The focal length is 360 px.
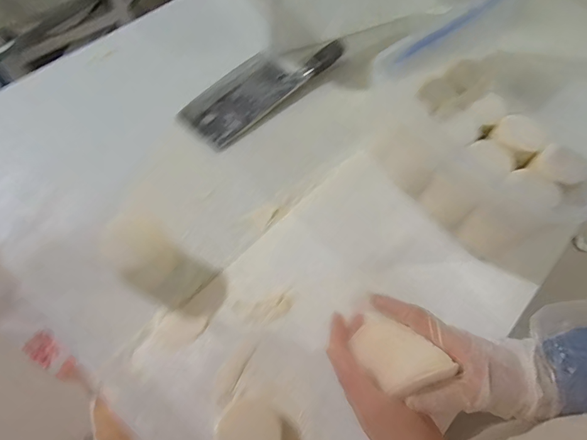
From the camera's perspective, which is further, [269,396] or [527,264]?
[527,264]

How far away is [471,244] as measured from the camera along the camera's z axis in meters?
0.493

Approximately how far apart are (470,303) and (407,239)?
0.362 ft

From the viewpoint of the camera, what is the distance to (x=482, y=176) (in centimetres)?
50.6

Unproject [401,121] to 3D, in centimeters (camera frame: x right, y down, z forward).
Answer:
(16.1, -14.7, 54.0)

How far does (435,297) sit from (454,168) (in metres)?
0.188

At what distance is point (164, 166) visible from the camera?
0.537m

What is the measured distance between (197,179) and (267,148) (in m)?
0.115

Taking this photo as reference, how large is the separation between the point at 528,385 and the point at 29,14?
1463 millimetres

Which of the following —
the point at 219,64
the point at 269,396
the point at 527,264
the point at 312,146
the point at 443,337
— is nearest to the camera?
the point at 443,337

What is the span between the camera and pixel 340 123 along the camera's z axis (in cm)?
55.9

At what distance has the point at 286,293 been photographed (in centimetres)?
44.5

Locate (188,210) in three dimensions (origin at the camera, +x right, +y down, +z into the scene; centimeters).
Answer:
(-14.5, -1.3, 50.2)

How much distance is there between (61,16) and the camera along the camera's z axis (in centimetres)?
114.3

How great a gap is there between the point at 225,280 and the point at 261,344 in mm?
91

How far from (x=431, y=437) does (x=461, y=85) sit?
0.483 meters

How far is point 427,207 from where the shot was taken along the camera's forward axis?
20.24 inches

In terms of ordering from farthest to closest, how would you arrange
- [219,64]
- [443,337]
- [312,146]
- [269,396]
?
[219,64] > [312,146] > [269,396] > [443,337]

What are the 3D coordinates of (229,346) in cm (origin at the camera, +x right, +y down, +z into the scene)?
(-7.5, 14.8, 42.4)

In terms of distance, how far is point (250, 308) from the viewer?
17.33 inches

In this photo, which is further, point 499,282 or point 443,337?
point 499,282

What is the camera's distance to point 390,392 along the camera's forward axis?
0.909 feet

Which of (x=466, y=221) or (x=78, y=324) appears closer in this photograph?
(x=78, y=324)
